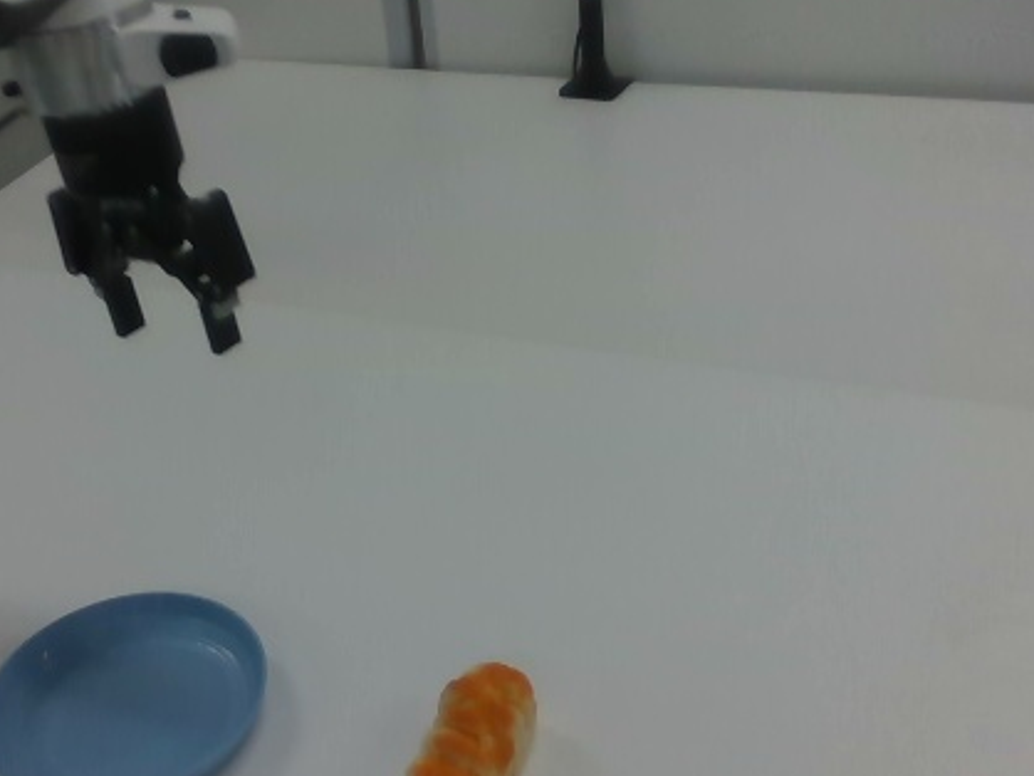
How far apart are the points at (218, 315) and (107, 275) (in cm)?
9.6
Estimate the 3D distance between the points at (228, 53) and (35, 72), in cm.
10.9
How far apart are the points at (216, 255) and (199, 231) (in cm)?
1.8
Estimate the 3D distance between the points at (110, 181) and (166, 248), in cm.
5.7
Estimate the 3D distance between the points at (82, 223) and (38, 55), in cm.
15.2
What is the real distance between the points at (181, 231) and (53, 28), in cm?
14.5
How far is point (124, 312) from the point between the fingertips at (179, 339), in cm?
4.6
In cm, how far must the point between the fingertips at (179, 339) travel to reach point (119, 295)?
5.2
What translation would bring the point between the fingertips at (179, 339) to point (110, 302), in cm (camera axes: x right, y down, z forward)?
-4.6, -2.5, 0.9
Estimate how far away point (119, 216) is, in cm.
92.2
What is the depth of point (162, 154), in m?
0.887
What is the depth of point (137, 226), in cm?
90.5
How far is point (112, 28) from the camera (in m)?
0.840
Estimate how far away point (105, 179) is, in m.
0.879
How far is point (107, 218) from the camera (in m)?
0.924
